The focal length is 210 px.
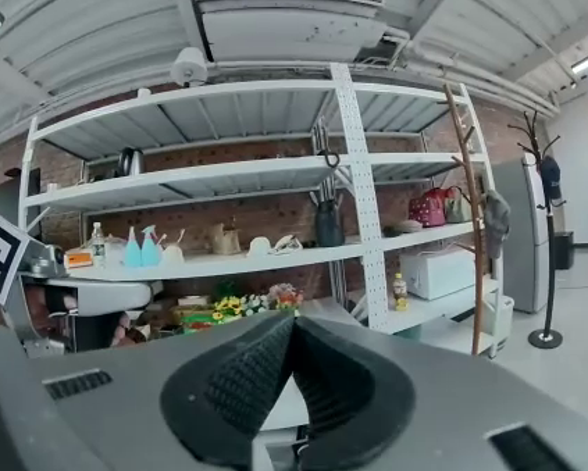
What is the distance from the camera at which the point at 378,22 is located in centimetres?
102.5

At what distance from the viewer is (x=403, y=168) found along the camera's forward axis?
1.272 meters

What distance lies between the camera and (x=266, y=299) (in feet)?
3.736

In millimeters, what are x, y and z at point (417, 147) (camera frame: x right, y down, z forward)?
(1144, -787, 1661)

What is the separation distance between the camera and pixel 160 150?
4.480 ft

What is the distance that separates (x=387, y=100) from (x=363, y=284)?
1.338m

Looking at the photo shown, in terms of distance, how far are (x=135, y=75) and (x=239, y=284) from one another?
77.20 inches

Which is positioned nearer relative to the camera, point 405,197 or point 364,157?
point 364,157

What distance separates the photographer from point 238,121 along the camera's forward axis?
1.213 metres

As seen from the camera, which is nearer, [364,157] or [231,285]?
[364,157]

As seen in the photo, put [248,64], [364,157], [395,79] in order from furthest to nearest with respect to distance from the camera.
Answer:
1. [395,79]
2. [248,64]
3. [364,157]

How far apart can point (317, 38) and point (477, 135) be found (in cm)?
136.4

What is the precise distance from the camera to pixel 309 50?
131.9 centimetres

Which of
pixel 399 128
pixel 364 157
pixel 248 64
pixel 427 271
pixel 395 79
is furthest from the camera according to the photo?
pixel 395 79

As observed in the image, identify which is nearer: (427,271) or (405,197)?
(427,271)

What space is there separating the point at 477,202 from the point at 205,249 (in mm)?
1673

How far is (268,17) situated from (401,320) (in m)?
2.017

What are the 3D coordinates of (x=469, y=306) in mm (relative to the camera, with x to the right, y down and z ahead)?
(1718, 743, 1696)

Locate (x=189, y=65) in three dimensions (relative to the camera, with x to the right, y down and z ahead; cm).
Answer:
(-58.0, -91.2, 86.7)

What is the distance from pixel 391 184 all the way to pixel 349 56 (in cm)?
117.3

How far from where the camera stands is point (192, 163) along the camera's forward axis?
1453 millimetres

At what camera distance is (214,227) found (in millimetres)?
1166

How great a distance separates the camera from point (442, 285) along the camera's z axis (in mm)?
1084
